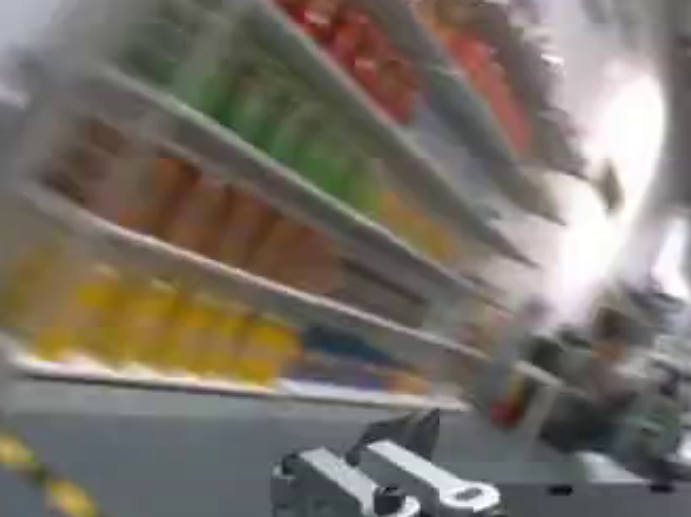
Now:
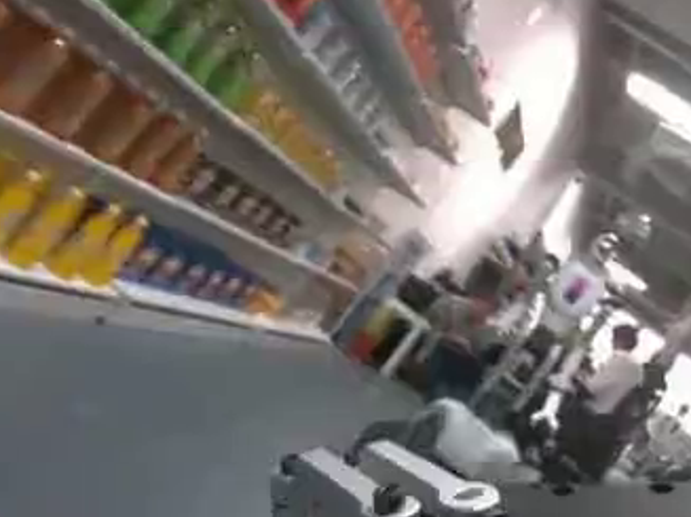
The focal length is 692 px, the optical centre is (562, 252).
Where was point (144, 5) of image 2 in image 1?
[277, 136]
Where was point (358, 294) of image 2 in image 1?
[488, 361]
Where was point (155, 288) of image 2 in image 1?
[314, 381]
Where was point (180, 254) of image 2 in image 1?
[330, 348]
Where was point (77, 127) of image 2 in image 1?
[234, 251]
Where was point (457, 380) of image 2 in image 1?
[594, 432]
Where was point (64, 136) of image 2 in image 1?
[225, 260]
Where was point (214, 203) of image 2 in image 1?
[353, 297]
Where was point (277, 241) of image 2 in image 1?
[411, 323]
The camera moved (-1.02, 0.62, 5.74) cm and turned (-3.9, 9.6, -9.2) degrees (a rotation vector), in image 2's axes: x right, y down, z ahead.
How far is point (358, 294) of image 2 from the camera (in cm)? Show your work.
In image 1: (488, 361)
Lens distortion: small
Corrected for the turn = (488, 361) rotated by (3.9, -9.6, 9.2) degrees = (356, 293)
Shift in x = 356 - 358 = -2 px, too small to triangulate
Estimated depth ≈ 408.5 cm
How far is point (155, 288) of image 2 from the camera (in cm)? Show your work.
In image 1: (314, 381)
Lens distortion: small
Corrected for the turn = (314, 381) rotated by (3.9, -9.6, 9.2) degrees = (161, 288)
Shift in x = 161 - 155 = 6 px, too small to triangulate
Estimated depth ≈ 224.3 cm
